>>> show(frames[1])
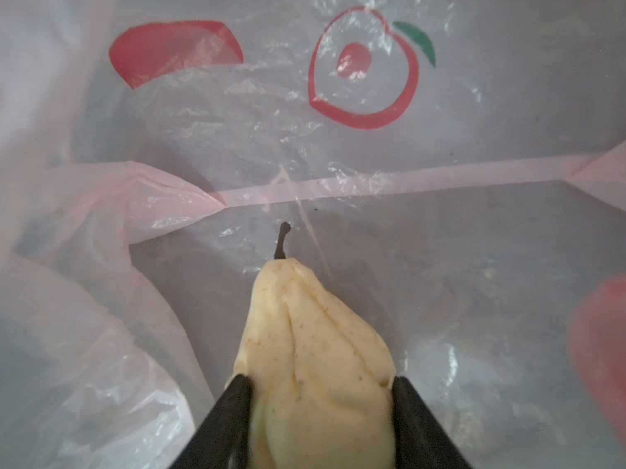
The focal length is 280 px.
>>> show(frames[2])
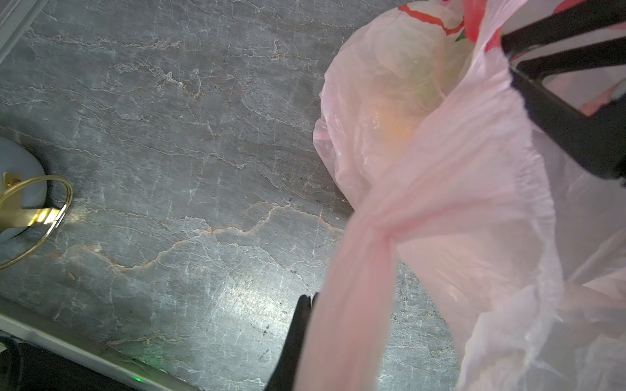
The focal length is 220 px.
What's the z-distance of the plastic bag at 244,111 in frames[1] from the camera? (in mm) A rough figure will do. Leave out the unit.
143

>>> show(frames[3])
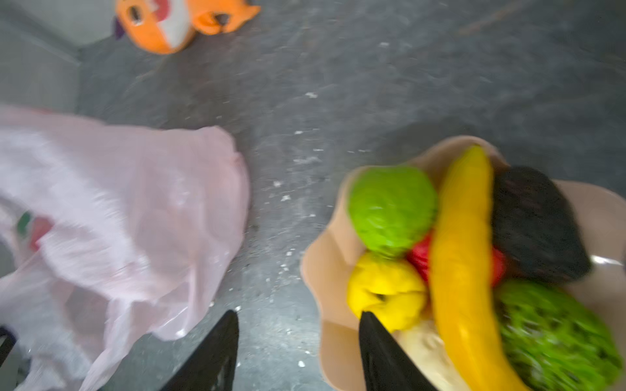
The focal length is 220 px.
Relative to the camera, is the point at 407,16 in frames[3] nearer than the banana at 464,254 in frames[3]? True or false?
False.

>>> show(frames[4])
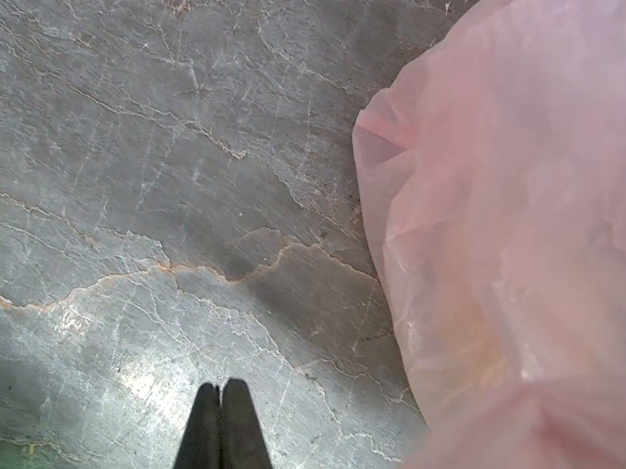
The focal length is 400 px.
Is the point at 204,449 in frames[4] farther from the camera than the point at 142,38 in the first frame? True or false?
False.

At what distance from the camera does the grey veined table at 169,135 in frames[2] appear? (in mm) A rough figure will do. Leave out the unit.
215

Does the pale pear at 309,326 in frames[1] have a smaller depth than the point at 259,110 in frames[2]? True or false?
True.

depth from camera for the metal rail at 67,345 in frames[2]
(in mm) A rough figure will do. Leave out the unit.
187

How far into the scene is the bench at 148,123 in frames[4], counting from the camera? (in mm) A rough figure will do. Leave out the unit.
191

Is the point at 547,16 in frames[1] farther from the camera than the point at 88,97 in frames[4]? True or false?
False.

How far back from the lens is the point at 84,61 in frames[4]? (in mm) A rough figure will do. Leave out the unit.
181

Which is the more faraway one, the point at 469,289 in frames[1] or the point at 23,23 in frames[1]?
point at 23,23 in frames[1]

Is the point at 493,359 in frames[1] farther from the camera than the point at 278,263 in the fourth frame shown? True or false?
False.

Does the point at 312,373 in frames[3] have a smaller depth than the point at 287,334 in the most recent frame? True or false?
False.

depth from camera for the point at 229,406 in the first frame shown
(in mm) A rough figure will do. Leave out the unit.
79

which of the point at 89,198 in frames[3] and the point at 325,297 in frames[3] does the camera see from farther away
point at 325,297 in frames[3]

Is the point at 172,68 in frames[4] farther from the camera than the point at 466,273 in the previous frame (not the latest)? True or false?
True.

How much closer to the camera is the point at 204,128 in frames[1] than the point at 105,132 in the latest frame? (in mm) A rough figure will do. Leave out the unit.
38

